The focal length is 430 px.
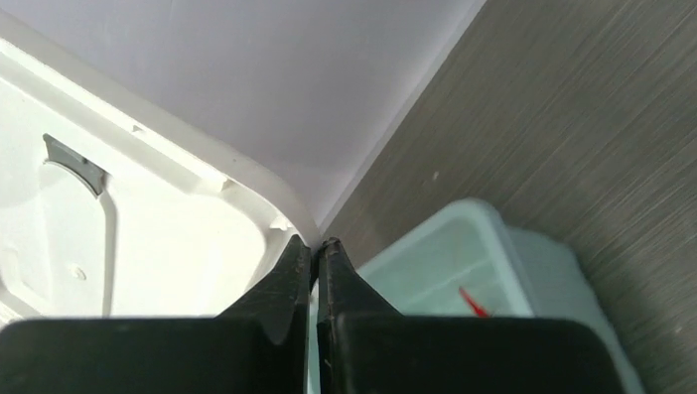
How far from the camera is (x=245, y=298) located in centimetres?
8.9

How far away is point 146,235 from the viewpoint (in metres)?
0.17

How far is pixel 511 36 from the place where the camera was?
47.0 cm

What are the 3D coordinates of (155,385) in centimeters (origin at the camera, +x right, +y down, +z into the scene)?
(-1.4, 1.4, 3.0)

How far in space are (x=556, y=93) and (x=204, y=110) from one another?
382 mm

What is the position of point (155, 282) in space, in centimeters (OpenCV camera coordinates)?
(-9.0, 4.0, 19.6)

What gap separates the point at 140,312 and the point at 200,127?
343 mm

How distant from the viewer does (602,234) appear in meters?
0.38

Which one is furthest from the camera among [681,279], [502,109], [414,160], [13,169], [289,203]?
[414,160]

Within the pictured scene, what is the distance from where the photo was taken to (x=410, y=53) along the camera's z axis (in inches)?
21.97

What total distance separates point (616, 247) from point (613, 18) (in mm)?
201

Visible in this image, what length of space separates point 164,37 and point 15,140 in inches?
11.65

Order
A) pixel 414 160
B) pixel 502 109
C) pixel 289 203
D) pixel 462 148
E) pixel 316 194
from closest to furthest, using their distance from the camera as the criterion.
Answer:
pixel 289 203
pixel 502 109
pixel 462 148
pixel 414 160
pixel 316 194

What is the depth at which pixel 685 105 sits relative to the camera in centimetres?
33.9

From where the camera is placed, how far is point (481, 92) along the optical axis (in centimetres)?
49.6

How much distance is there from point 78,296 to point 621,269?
0.40m

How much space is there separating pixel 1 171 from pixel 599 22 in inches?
18.24

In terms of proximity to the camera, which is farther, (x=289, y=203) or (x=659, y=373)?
(x=659, y=373)

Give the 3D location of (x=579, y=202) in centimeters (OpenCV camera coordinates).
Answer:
(20.6, 0.5, 39.7)

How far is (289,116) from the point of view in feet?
1.84

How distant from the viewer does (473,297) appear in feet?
1.53

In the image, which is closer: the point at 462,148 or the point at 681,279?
the point at 681,279

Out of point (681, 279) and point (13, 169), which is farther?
point (681, 279)
